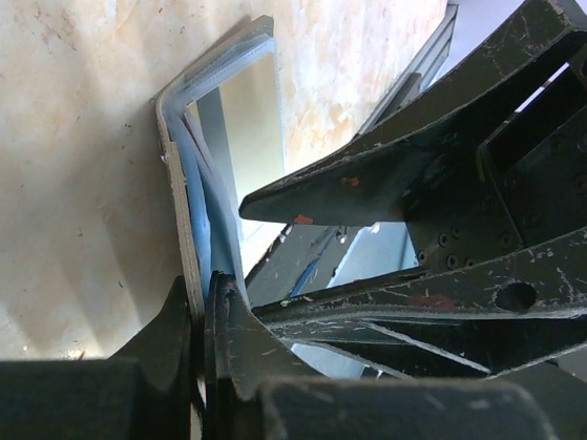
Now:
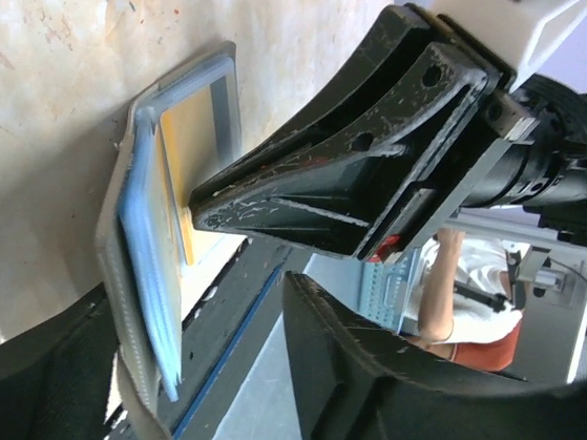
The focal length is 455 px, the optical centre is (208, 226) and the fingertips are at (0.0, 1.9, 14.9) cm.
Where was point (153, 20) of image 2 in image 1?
[174, 7]
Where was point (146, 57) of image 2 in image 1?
[166, 50]
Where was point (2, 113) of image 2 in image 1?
out of view
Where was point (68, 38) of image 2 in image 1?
[71, 36]
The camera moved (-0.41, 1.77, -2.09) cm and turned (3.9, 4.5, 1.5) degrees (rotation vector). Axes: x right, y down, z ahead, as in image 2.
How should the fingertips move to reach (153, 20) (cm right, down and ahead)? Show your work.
In image 1: (174, 7)
Lens distortion: small
Corrected for the turn = (174, 7) rotated by (-3.9, -4.5, -1.5) degrees = (134, 44)
Parallax in y = 44 - 20 = 24 px
Pixels from centre = 44 - 226 = -182 px
Depth = (focal length * move down - pixels from centre * move ahead) / parallax = (455 * 1.77 - (-182) * (-2.09)) / 24 = (805.35 - 380.38) / 24 = 424.97 / 24 = 17.7 cm
Right of the camera = (x - centre x) * depth / focal length = (153 - 208) * 17.7 / 455 = -2.1 cm
Down from the camera = (y - centre y) * depth / focal length = (20 - 226) * 17.7 / 455 = -8.0 cm
From the fingertips = (right, down, depth) - fingertips = (-2.1, -8.0, 17.7) - (0.0, 1.9, 14.9) = (-2.1, -9.9, 2.8) cm
Between the fingers? no
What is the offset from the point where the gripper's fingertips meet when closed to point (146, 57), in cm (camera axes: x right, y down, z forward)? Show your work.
In image 1: (166, 50)
Lens distortion: small
Corrected for the turn = (166, 50) rotated by (-3.9, -4.5, -1.5) degrees = (127, 85)
Parallax in y = 85 - 57 = 28 px
Pixels from centre = 85 - 226 = -141 px
Depth = (focal length * move down - pixels from centre * move ahead) / parallax = (455 * 1.77 - (-141) * (-2.09)) / 28 = (805.35 - 294.69) / 28 = 510.66 / 28 = 18.2 cm
Right of the camera = (x - centre x) * depth / focal length = (146 - 208) * 18.2 / 455 = -2.5 cm
Down from the camera = (y - centre y) * depth / focal length = (57 - 226) * 18.2 / 455 = -6.8 cm
From the fingertips = (right, down, depth) - fingertips = (-2.5, -6.8, 18.2) - (0.0, 1.9, 14.9) = (-2.5, -8.7, 3.3) cm
Between the fingers? no
